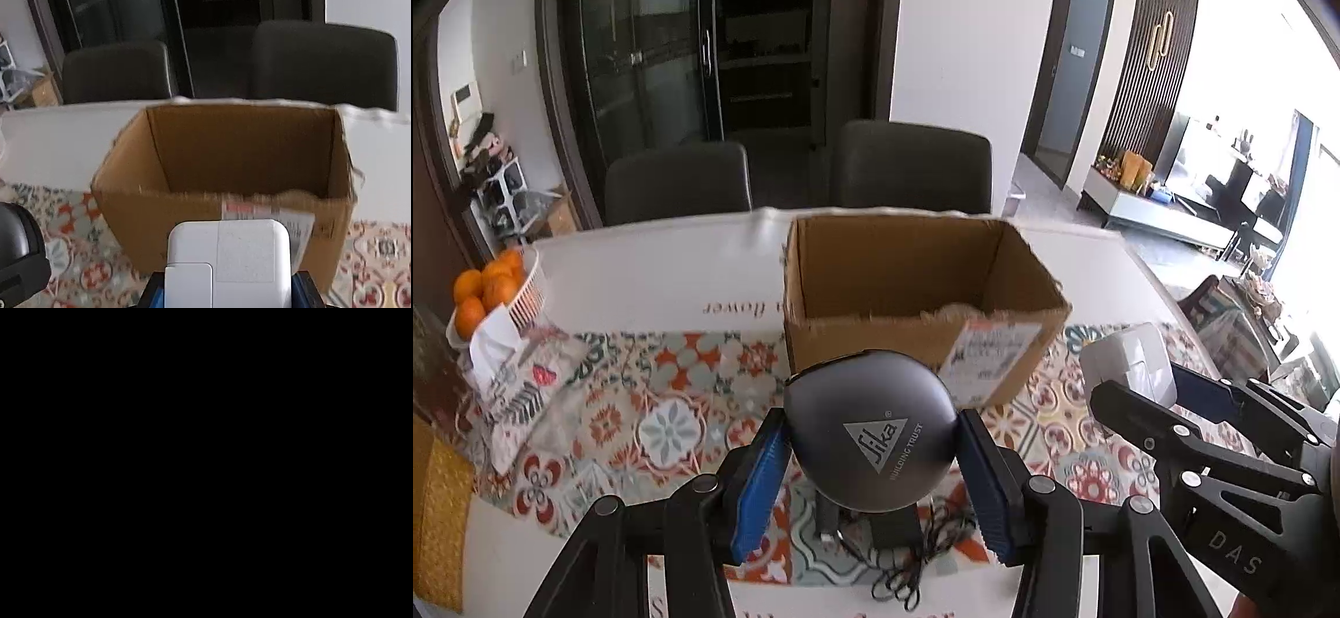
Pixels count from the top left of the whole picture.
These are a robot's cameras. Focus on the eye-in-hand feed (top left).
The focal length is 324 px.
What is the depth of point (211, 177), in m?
0.44
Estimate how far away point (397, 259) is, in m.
0.36
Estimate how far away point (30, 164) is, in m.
0.60
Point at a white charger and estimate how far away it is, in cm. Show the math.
Pixel: (228, 279)
Edge pixels: (164, 283), (291, 280)
Span in pixels = √((291 − 164)² + (283 − 280)²) = 127 px
Physical span ≈ 4.3 cm
Distance = focal length × physical span / span in pixels = 324 × 4.3 / 127 = 11.0 cm
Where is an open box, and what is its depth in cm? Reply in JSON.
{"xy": [226, 183], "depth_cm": 43.8}
